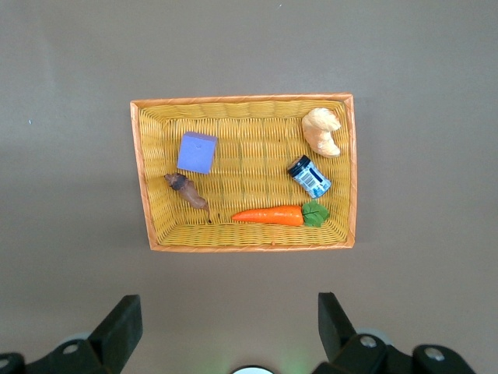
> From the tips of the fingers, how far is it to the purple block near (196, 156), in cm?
40.5cm
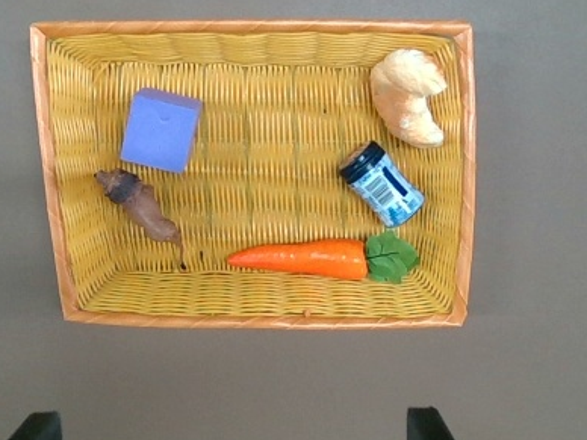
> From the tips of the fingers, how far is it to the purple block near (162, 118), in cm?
39.9cm
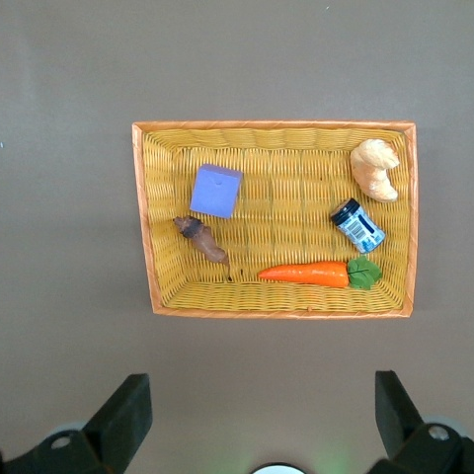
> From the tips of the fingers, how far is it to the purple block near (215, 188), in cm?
40.7cm
